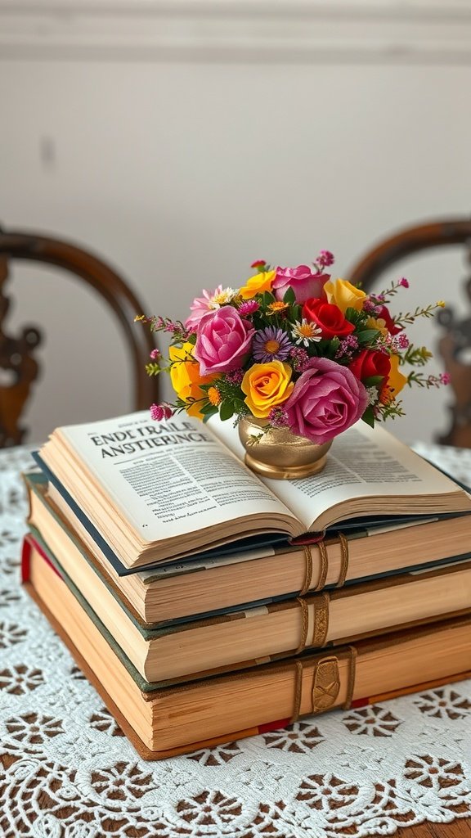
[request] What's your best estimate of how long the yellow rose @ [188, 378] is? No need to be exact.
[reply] 2 inches
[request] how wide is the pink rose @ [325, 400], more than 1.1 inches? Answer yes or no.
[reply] Yes
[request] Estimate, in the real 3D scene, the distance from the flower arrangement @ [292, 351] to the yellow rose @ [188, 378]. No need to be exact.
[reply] 3 inches
